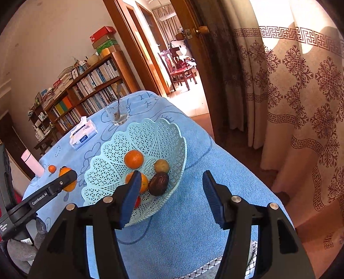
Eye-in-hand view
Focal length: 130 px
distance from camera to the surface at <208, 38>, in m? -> 0.728 m
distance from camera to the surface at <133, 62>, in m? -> 1.240 m
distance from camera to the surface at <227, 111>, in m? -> 1.072 m
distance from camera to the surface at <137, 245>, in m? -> 0.144 m
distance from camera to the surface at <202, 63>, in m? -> 0.599 m
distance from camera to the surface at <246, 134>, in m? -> 1.068 m
